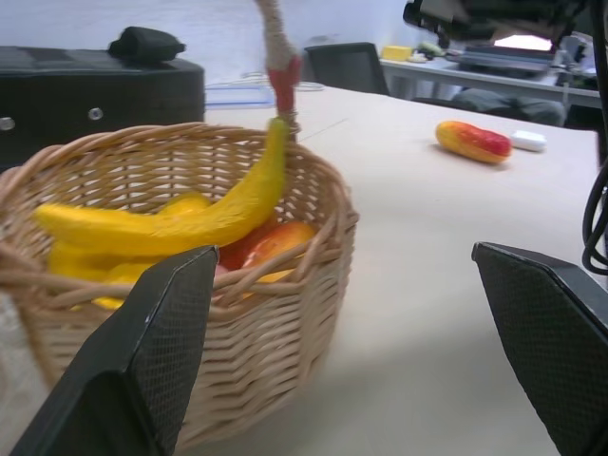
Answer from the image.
Now determine: pixel 200,202 or pixel 161,408, which is farther from the camera? Answer in a sentence.
Answer: Ranking pixel 200,202 and pixel 161,408 by depth, the farther comes out as pixel 200,202.
Depth reading at pixel 584,389 (cm)? Answer in a sentence.
Answer: The distance from the camera to pixel 584,389 is 6.3 centimeters.
Which is further off, pixel 208,268 or pixel 232,369? Answer in a sentence.
Answer: Of pixel 208,268 and pixel 232,369, the camera is farther from pixel 232,369.
Depth reading at pixel 227,282 (cm)? Answer in a sentence.
Answer: In this image, the depth of pixel 227,282 is roughly 14.7 centimeters.
Tell me the distance from the viewpoint to pixel 173,389. Report lengths in cm. Answer in a sentence.
Answer: The distance from the camera to pixel 173,389 is 6.9 centimeters.
Estimate the distance that separates pixel 232,369 and pixel 173,389. Report lengths in cm. Answer in a sentence.
Answer: Pixel 232,369 and pixel 173,389 are 10.5 centimeters apart.
How far would I have to move to get from pixel 227,282 to pixel 584,389 in a straight line (cm)? Answer in a sentence.
Answer: A straight line from pixel 227,282 to pixel 584,389 would be 11.4 centimeters long.
